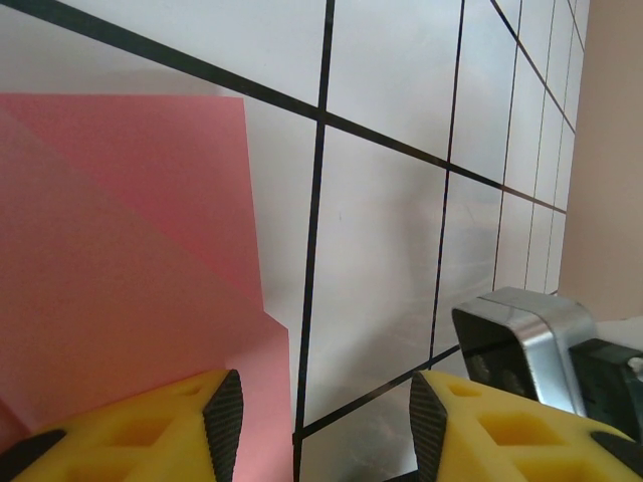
[INFO] the paper near (x=121, y=261) depth from viewpoint (millimeters): 77
[INFO] the paper near (x=121, y=261) to the spot at (x=590, y=257) dist (millimeters): 620
[INFO] farther target (the spot at (x=221, y=272), the spot at (x=588, y=132)): spot at (x=588, y=132)
[INFO] the spot at (x=297, y=389) observed depth (millimeters): 124
[INFO] the spot at (x=511, y=344) depth value (millimeters): 111
[INFO] the spot at (x=583, y=412) depth from viewpoint (millimeters): 103
[INFO] real distance the spot at (x=297, y=389) to the spot at (x=582, y=153) (millimeters): 582
[INFO] the spot at (x=590, y=257) depth estimate (millimeters): 541
